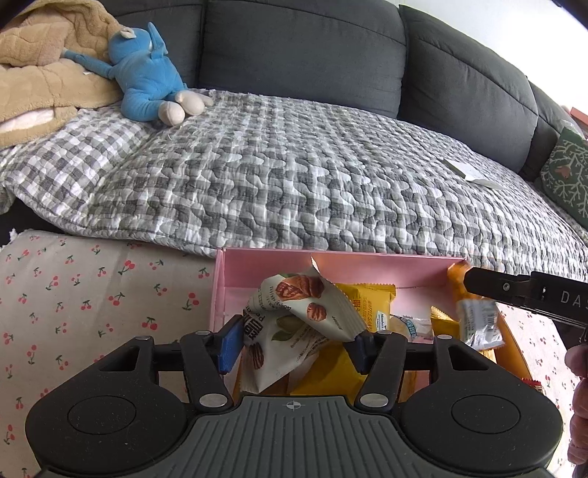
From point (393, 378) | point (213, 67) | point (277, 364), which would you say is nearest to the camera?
point (393, 378)

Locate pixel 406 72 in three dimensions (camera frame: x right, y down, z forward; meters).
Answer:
(0.329, -0.535, 0.633)

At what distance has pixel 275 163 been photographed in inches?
11.61

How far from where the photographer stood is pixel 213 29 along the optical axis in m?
0.510

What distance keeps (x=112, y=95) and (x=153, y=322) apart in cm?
55.0

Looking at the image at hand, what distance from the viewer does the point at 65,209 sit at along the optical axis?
9.22 inches

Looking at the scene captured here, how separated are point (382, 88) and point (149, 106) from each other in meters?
0.580

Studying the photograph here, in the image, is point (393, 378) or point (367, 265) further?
point (367, 265)

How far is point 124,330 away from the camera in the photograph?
0.607 ft

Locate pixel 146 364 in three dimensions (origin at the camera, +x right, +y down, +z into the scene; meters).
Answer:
(-0.047, 0.035, 0.072)

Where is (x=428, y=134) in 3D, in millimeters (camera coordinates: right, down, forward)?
(344, -308, 600)

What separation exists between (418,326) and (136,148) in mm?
450

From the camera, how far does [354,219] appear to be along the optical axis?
0.275 meters

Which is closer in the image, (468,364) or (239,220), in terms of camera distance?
(468,364)

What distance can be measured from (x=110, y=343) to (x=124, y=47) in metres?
0.602

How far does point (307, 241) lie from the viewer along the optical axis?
265 mm

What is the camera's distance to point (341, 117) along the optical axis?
1.758 ft

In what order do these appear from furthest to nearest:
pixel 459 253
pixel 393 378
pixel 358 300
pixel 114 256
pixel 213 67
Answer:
pixel 213 67
pixel 459 253
pixel 114 256
pixel 358 300
pixel 393 378

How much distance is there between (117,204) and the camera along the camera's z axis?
0.808 feet

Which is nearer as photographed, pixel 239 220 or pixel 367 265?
pixel 367 265

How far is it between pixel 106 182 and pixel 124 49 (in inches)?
15.44

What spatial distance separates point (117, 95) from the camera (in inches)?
17.30

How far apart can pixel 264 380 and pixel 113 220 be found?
222 mm
